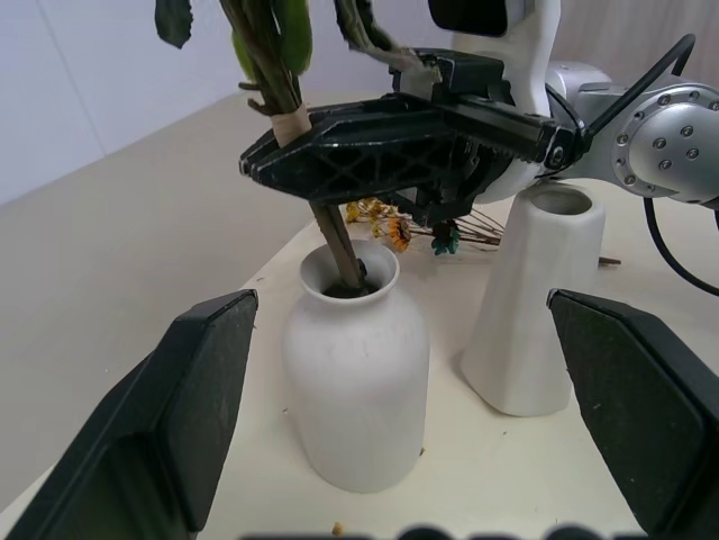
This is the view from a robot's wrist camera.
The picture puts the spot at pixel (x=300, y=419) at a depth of 22.8 cm.
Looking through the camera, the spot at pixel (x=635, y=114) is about 20.6 cm away.
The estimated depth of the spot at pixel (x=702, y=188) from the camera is 20.4 cm.
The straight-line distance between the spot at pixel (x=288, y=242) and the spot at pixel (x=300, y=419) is 24.4 cm.
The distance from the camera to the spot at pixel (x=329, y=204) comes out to 14.5 cm.
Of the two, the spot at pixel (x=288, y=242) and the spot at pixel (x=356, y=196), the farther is the spot at pixel (x=288, y=242).
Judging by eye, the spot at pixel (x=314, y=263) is 20.1 cm from the camera.
